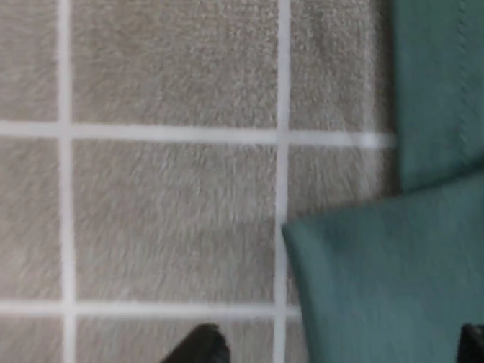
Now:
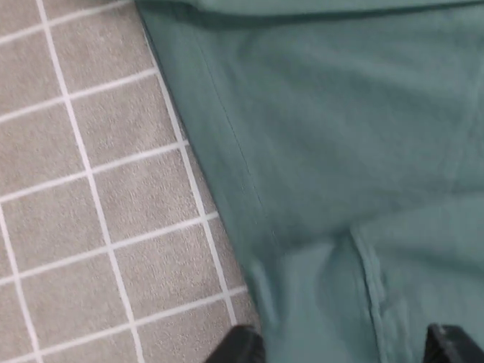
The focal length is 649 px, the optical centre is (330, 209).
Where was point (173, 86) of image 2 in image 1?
out of view
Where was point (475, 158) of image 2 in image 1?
out of view
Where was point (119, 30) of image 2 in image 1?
out of view
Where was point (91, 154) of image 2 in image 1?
out of view
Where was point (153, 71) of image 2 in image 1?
out of view
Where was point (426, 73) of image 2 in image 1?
out of view
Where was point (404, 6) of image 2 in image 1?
out of view
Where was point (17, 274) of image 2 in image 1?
out of view
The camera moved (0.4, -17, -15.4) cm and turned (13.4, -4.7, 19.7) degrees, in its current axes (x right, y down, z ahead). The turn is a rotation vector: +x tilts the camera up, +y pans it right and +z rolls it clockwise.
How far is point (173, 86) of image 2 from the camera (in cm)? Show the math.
Same point in image 1: out of view, so can't triangulate
Depth by eye ≈ 32.1 cm
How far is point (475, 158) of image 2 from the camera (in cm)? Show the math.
Same point in image 1: out of view, so can't triangulate
Depth by eye ≈ 31.3 cm
